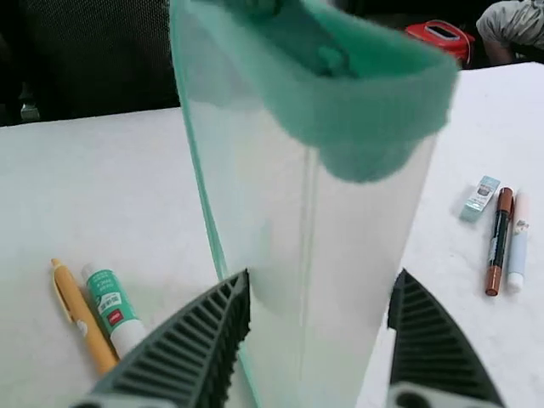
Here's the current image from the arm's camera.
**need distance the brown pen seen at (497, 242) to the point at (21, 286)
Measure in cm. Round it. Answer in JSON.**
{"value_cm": 38}

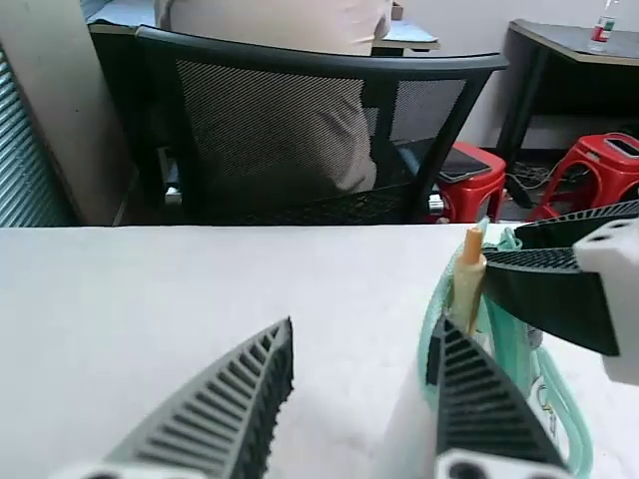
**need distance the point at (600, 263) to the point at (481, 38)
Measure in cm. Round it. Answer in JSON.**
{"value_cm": 235}

